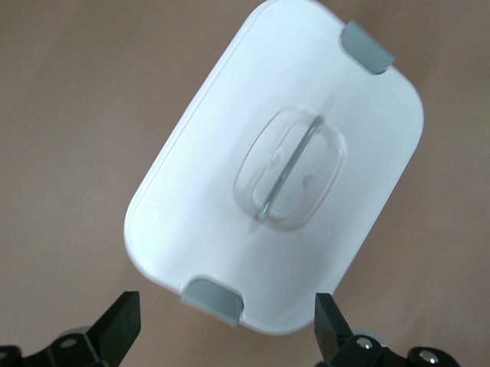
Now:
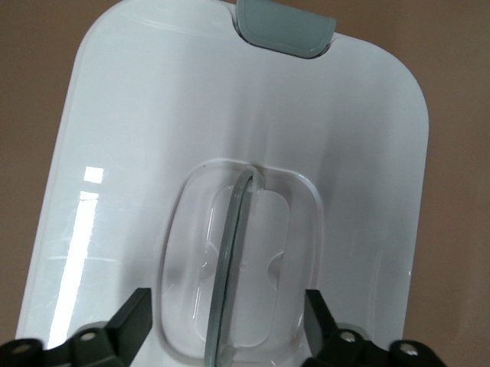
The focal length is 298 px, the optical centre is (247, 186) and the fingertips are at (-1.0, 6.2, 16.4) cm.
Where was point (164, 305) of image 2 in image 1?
[241, 173]
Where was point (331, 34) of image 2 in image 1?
[388, 65]
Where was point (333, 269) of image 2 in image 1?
[337, 195]
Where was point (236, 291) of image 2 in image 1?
[282, 183]
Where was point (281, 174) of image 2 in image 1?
[331, 129]
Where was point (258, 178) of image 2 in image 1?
[319, 126]
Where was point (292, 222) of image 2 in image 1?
[325, 159]
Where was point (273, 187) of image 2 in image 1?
[324, 135]
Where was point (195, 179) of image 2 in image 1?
[286, 110]
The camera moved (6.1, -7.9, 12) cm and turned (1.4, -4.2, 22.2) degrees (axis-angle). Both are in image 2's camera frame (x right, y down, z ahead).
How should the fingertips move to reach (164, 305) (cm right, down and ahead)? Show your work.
Match in image 1: (241, 173)
Lens distortion: small
Without the rotation = (241, 173) rotated by (-1.4, 4.2, -22.2) degrees = (259, 179)
Disparity in y = 179 - 305 = -126 px
Pixels from centre = 179 - 186 = -7 px
Depth = (focal length * move down - pixels from centre * move ahead) / disparity = (298 * (-7.9) - (-7) * 12) / (-126) = (-2354.2 - (-84)) / (-126) = -2270.2 / (-126) = 18.0 cm
Right of the camera = (x - centre x) * depth / focal length = (164 - 247) * 18.0 / 298 = -5.0 cm
Down from the camera = (y - centre y) * depth / focal length = (305 - 186) * 18.0 / 298 = 7.2 cm
From the fingertips = (right, down, depth) - fingertips = (-5.0, 7.2, 18.0) - (-1.0, 6.2, 16.4) = (-4.0, 1.0, 1.6) cm
If I closed now, would that point be between the fingertips? maybe
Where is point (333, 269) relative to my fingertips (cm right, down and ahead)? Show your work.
Match in image 1: (337, 195)
Lens distortion: small
Without the rotation = (337, 195) rotated by (-1.4, 4.2, -22.2) degrees = (359, 163)
Disparity in y = 163 - 269 = -106 px
Pixels from centre = 163 - 186 = -23 px
Depth = (focal length * move down - pixels from centre * move ahead) / disparity = (298 * (-7.9) - (-23) * 12) / (-106) = (-2354.2 - (-276)) / (-106) = -2078.2 / (-106) = 19.6 cm
Right of the camera = (x - centre x) * depth / focal length = (333 - 247) * 19.6 / 298 = 5.7 cm
Down from the camera = (y - centre y) * depth / focal length = (269 - 186) * 19.6 / 298 = 5.5 cm
From the fingertips = (right, down, depth) - fingertips = (5.7, 5.5, 19.6) - (-1.0, 6.2, 16.4) = (6.7, -0.7, 3.2) cm
If I closed now, would that point be between the fingertips? no
